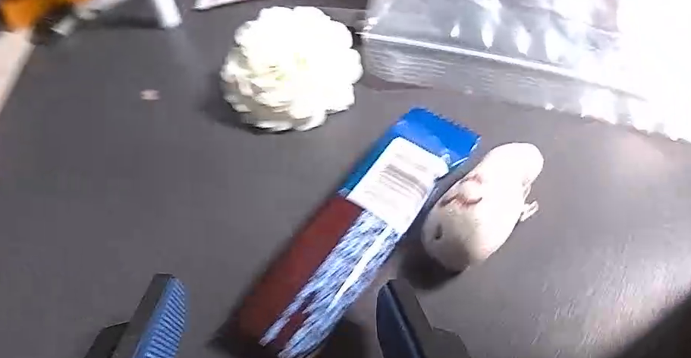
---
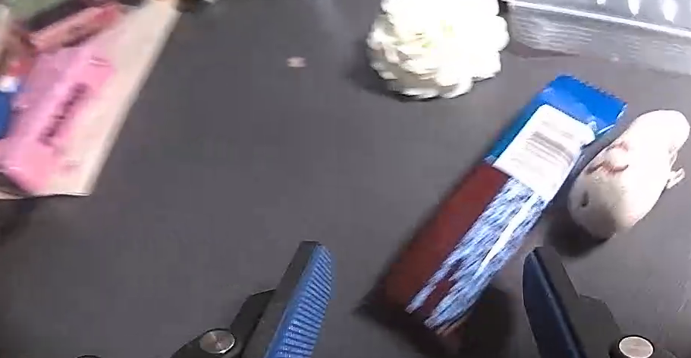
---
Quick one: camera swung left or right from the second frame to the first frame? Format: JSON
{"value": "right"}
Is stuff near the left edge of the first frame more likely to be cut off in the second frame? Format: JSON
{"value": "no"}
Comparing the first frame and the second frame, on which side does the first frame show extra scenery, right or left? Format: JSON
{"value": "right"}
